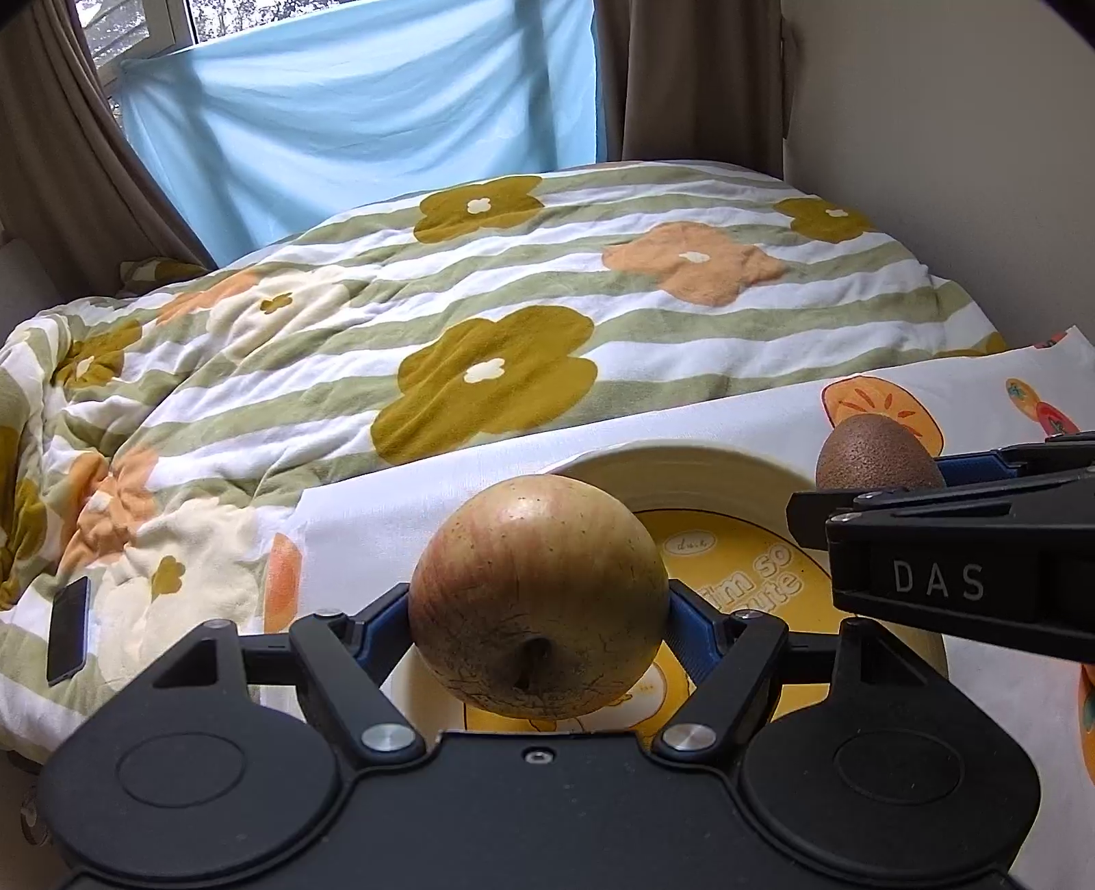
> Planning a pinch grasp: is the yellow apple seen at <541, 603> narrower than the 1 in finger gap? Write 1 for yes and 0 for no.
0
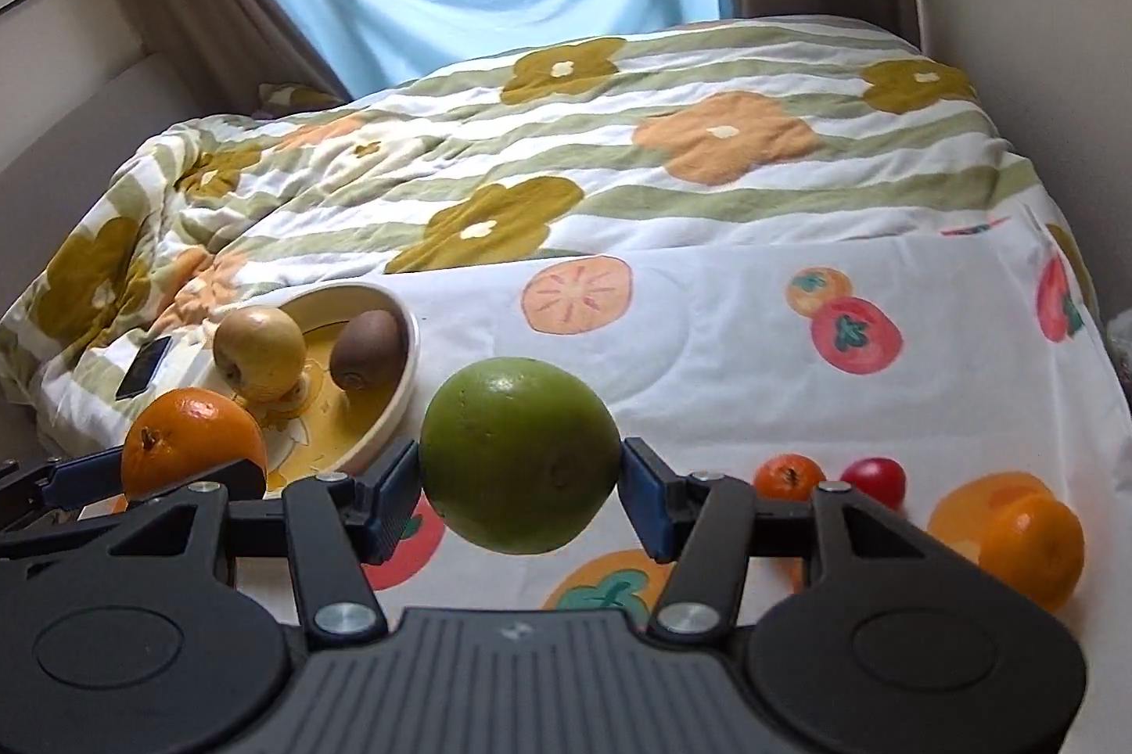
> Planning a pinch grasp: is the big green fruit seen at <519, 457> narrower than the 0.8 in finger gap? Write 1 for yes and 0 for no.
0
